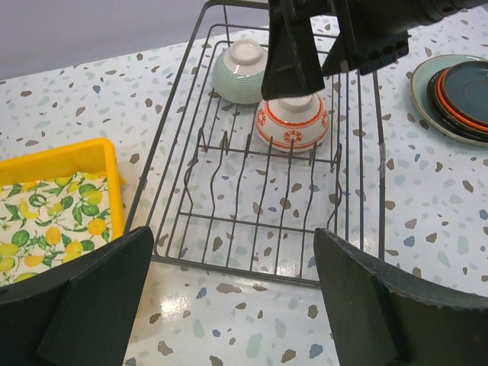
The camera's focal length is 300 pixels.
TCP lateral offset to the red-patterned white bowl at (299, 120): 8.0 centimetres to the right.
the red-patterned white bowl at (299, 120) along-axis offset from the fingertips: 26.0 centimetres.
